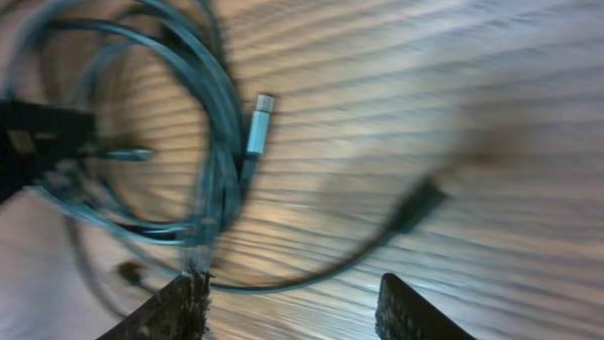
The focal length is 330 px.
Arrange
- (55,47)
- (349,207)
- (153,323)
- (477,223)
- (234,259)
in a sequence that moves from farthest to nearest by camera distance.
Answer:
(55,47) → (234,259) → (349,207) → (477,223) → (153,323)

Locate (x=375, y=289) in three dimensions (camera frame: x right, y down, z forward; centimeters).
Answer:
(3.5, 5.7, 15.4)

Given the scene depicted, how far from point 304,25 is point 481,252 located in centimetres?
12.0

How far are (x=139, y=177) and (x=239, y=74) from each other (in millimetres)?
102

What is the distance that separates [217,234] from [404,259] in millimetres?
104

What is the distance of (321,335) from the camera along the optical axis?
0.567ft

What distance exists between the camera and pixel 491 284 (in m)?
0.13

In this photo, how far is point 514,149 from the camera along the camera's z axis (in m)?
0.12

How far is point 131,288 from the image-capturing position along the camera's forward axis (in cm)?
23.7

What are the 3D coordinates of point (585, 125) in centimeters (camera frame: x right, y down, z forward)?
(9.5, -1.5, 11.0)

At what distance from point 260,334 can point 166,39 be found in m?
0.18

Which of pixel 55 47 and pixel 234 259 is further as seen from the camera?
pixel 55 47

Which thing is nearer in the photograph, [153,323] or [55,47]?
[153,323]

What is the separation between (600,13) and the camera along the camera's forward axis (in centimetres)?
10.3

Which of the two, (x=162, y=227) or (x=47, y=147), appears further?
(x=162, y=227)

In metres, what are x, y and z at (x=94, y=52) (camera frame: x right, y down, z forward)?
(-0.132, -0.075, 0.203)

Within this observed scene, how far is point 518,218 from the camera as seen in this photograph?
123 millimetres

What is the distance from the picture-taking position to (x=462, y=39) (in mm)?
119

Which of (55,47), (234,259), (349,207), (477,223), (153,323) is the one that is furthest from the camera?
(55,47)

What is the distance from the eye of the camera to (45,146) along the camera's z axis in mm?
158

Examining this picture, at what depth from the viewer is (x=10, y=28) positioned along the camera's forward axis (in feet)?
0.78

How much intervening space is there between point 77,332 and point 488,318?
329 mm

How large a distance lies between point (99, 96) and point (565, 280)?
0.858 feet
